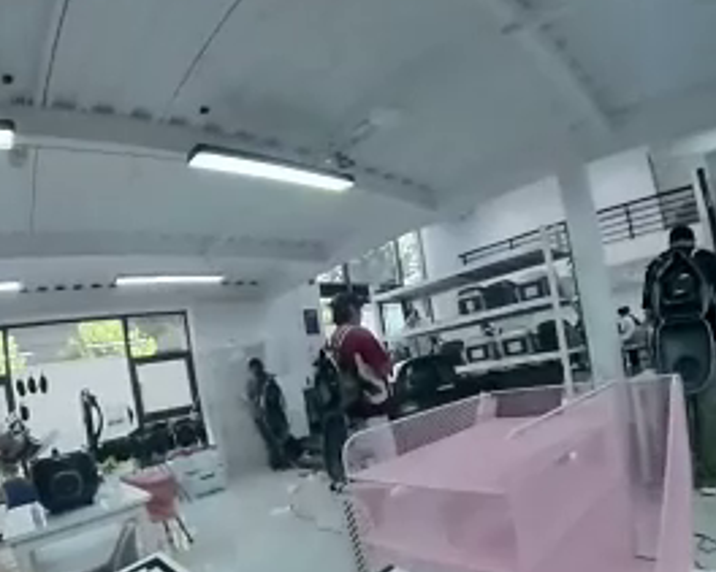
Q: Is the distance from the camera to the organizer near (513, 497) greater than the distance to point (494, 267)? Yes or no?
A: No
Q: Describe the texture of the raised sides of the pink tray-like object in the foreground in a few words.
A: Fine see-through mesh
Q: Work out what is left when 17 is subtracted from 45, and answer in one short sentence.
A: Subtracting 17 from 45 leaves 28.
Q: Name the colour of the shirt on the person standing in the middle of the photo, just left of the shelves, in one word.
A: Maroon
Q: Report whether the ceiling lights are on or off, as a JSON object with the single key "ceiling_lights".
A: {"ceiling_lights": "on"}
